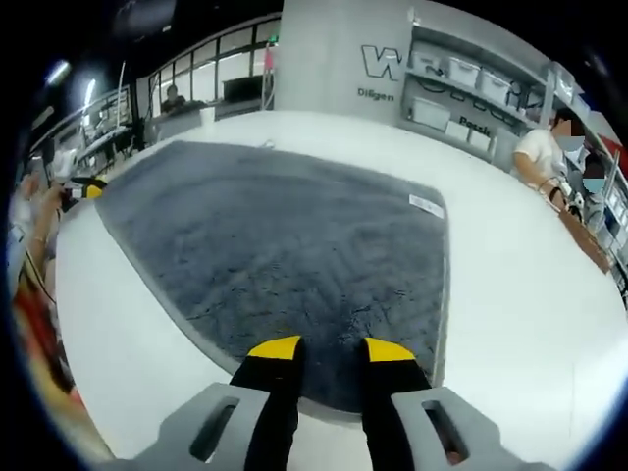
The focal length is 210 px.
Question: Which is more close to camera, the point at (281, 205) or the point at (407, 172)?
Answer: the point at (281, 205)

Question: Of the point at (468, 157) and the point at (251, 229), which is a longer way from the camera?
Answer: the point at (468, 157)

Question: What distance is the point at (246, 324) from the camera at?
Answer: 12.1 cm

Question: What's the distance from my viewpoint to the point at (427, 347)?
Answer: 11.6 cm

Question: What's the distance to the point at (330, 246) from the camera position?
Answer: 18.2 cm

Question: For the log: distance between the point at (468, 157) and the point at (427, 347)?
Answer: 85.8 cm

